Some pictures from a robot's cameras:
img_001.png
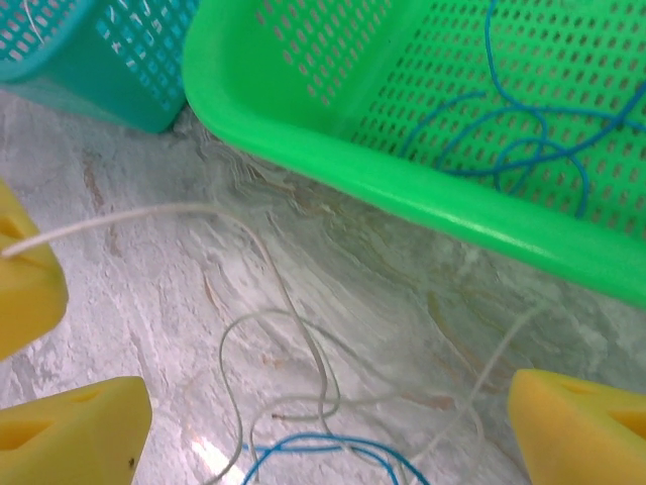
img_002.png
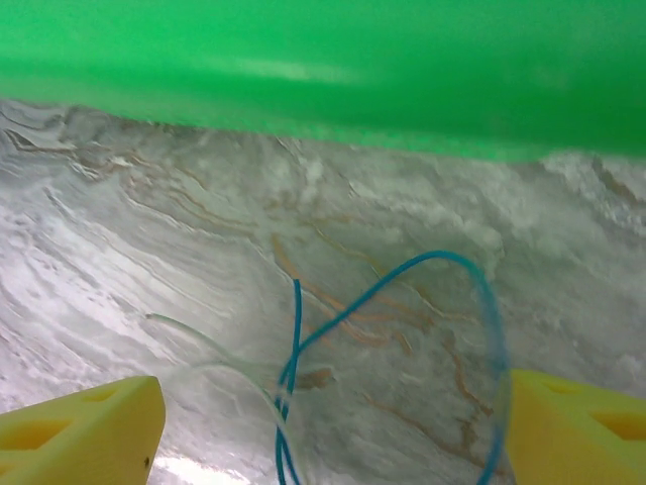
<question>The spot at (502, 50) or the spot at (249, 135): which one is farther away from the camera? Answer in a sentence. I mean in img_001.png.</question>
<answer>Measured from the camera, the farther of the spot at (502, 50) and the spot at (249, 135) is the spot at (502, 50).</answer>
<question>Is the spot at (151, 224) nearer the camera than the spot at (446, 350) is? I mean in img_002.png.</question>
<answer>No.</answer>
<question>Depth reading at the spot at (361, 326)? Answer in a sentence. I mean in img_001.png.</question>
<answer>The spot at (361, 326) has a depth from the camera of 8in.</answer>
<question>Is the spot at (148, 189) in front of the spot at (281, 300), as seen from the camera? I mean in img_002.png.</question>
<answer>No.</answer>
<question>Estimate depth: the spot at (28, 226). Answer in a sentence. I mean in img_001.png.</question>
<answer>Along the camera's viewing axis, the spot at (28, 226) is 3in out.</answer>
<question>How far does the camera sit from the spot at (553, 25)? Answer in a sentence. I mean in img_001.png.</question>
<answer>The spot at (553, 25) has a depth from the camera of 9in.</answer>
